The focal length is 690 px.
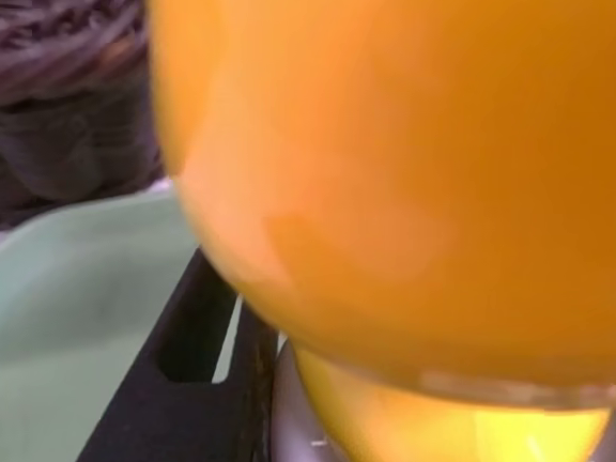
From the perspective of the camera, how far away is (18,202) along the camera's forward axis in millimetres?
214

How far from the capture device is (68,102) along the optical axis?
0.542 feet

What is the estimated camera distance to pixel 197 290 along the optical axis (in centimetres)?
10.7

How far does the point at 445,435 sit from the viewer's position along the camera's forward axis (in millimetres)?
84

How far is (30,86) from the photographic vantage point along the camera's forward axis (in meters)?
0.138

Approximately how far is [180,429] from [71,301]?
0.472ft

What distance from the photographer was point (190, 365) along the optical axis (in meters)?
0.099

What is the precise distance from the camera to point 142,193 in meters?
0.227

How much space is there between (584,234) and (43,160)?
162 mm

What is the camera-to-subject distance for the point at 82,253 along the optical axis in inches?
8.89

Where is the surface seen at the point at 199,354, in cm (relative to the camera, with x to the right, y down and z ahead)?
(-1.5, 1.7, 10.0)

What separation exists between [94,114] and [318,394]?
4.32 inches

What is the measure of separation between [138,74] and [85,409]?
4.02 inches

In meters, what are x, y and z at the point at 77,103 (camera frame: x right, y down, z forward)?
(-0.054, -0.030, 0.166)

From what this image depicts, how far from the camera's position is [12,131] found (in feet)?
0.559

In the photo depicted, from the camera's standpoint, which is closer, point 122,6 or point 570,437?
point 570,437

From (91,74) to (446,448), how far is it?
0.099 metres

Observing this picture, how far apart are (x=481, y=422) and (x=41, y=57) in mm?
105

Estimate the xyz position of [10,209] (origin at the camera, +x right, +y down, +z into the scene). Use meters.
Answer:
(-0.090, -0.007, 0.218)
